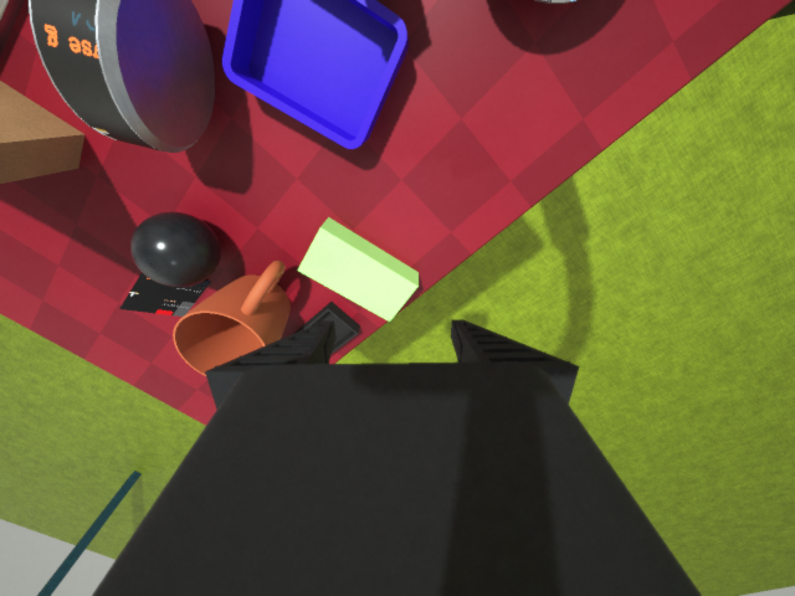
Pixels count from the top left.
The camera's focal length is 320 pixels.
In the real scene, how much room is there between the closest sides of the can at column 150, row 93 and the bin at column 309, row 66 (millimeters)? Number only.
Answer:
17
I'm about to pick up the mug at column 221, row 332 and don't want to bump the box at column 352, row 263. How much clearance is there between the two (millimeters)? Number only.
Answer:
9
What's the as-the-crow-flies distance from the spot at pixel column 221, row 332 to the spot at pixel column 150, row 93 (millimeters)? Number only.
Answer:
187
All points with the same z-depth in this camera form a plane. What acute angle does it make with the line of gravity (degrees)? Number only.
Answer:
58
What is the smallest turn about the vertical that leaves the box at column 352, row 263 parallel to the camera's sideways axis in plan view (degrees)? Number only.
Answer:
33
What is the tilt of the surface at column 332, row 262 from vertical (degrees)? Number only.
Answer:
90
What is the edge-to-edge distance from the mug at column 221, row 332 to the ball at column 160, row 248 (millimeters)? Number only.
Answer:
12
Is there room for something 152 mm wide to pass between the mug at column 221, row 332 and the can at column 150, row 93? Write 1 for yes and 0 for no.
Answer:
0
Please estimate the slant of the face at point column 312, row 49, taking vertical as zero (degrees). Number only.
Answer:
90
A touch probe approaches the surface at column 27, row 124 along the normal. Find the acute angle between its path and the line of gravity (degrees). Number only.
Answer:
90
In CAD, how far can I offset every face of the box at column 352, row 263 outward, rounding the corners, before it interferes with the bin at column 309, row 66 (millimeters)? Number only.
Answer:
58
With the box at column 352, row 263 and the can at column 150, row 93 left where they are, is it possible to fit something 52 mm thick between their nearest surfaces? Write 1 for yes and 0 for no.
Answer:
1
